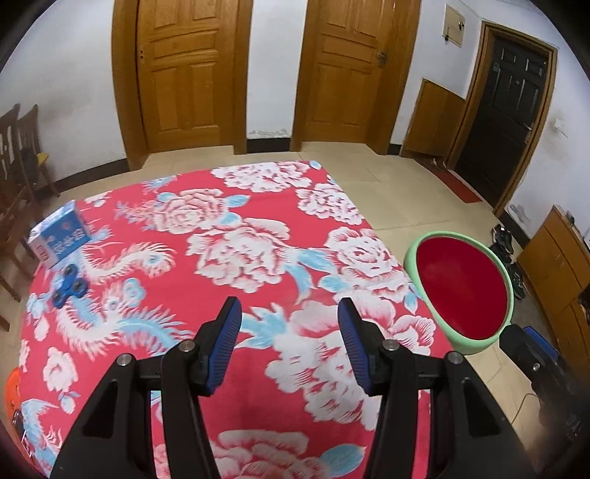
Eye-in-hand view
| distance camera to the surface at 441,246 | 0.4 m |
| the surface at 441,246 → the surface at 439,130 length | 2.3 m |
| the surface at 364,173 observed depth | 1.6 m |
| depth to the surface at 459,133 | 1.8 m |
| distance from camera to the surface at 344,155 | 1.8 m |
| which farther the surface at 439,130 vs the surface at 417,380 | The surface at 439,130 |
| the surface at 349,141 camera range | 2.1 m |
